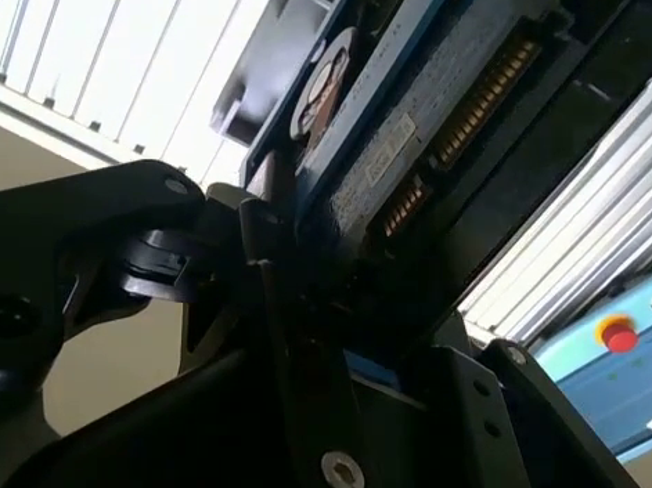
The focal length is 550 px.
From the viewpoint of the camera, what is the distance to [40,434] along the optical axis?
0.204 ft

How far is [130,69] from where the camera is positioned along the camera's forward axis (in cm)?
43.4

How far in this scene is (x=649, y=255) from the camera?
543mm

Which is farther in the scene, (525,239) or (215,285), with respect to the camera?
(525,239)

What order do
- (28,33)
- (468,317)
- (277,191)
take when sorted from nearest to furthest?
(277,191)
(28,33)
(468,317)

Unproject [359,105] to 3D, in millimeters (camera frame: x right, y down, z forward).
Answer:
(7, -30, 120)

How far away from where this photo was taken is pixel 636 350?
21.80 inches

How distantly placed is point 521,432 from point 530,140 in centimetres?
5.5

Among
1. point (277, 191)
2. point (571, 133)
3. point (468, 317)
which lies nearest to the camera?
point (571, 133)

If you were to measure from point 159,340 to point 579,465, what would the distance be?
1624 mm

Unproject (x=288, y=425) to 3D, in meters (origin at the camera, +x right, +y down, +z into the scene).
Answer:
(-0.005, 0.022, 0.067)

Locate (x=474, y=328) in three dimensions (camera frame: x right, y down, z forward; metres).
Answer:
(0.157, 0.089, 0.582)

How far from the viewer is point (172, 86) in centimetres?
44.2

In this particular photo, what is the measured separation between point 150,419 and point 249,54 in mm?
399

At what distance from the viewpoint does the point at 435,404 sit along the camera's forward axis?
94 millimetres

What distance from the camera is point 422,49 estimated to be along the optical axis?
109mm

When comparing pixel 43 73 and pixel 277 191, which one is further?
pixel 43 73

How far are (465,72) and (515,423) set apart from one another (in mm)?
67

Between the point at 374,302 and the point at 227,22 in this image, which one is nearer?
the point at 374,302

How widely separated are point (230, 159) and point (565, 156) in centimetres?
41.3

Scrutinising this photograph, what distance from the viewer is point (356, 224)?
10.5cm

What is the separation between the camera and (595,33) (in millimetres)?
81

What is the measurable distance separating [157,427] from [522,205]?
0.066 m
